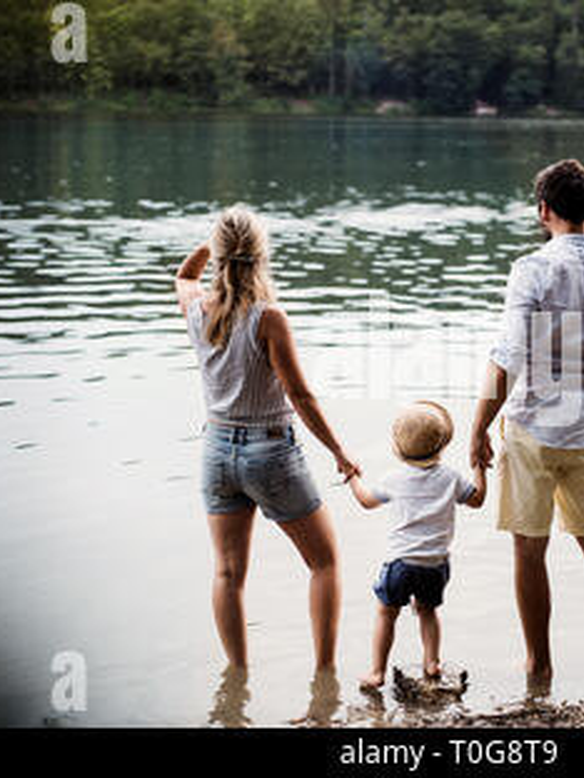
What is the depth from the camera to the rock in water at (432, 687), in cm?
525.8
